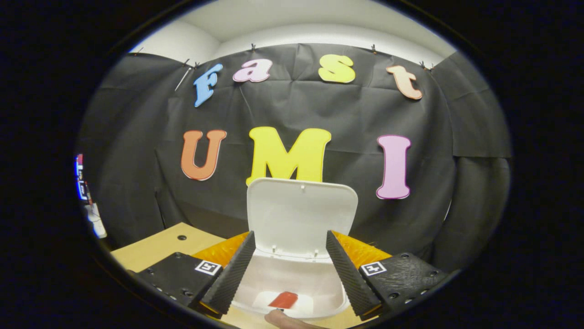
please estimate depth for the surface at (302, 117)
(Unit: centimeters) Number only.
58.5
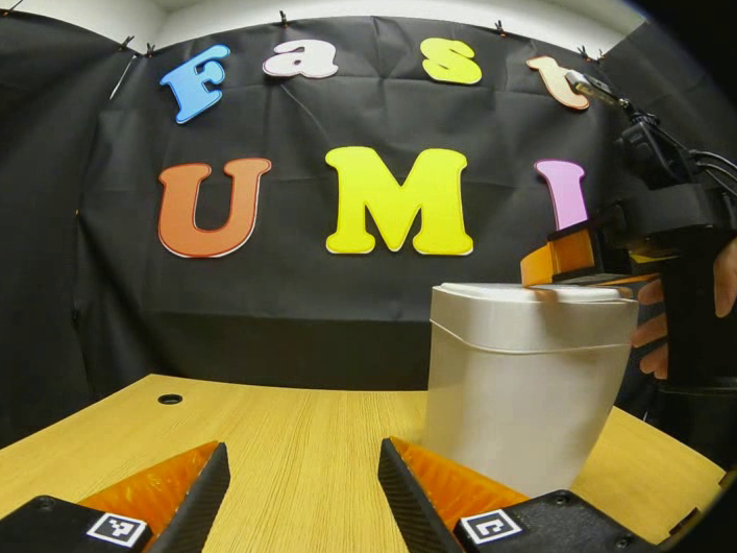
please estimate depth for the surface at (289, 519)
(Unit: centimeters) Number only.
25.2
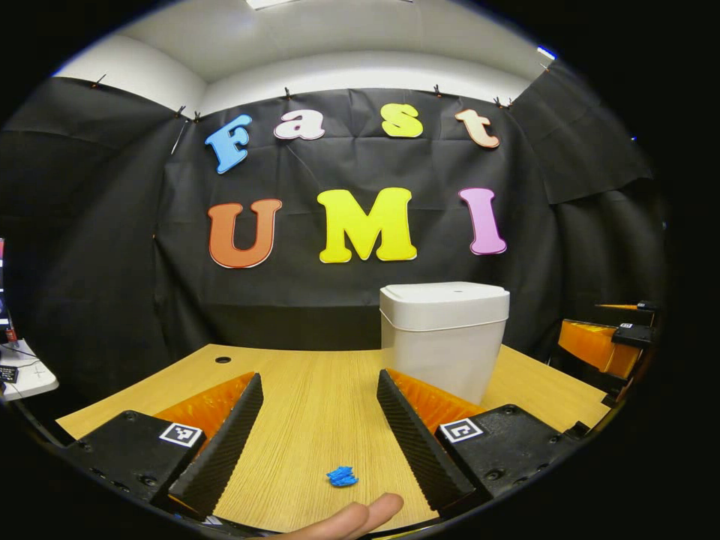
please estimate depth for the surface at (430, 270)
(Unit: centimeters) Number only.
84.5
